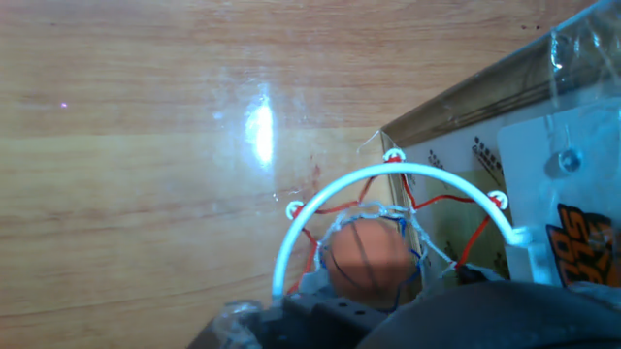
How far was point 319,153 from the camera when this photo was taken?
49.0 cm

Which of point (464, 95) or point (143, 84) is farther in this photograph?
point (143, 84)

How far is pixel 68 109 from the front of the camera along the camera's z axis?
1.556ft

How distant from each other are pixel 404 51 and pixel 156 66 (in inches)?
10.82

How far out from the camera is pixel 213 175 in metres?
0.483

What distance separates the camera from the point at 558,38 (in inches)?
8.11

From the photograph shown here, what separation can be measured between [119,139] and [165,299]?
180 mm

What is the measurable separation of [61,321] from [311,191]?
30.0 cm

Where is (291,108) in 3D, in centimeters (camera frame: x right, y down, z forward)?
(-2.8, -7.7, 48.9)

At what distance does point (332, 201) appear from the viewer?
489 mm

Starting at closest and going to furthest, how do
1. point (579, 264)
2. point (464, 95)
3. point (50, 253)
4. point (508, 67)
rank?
point (579, 264) → point (508, 67) → point (464, 95) → point (50, 253)

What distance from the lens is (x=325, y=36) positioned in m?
0.494

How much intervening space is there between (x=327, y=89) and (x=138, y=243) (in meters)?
0.267

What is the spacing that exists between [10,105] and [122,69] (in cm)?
12.4

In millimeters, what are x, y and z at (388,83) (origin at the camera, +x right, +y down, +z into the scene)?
(81, -106, 496)

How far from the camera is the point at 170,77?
1.581ft

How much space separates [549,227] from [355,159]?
0.276m

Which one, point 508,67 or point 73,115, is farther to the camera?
point 73,115

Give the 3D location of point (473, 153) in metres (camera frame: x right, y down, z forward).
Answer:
(0.114, -0.017, 0.323)

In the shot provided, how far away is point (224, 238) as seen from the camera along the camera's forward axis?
18.97 inches

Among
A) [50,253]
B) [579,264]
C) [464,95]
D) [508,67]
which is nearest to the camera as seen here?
[579,264]

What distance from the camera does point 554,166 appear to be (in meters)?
0.220

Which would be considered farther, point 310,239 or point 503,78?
point 310,239
